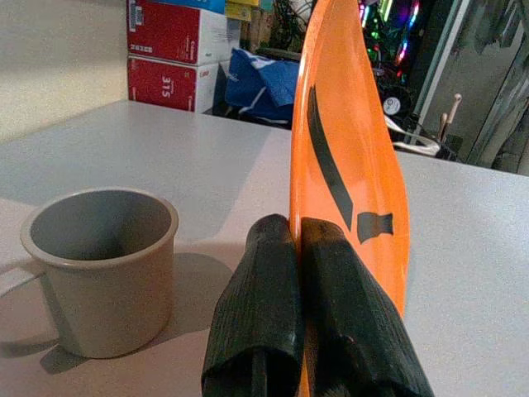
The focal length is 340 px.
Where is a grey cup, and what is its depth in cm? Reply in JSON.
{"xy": [103, 265], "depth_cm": 16.8}
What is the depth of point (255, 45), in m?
1.073
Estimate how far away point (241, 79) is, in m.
0.795
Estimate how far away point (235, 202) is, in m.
0.408
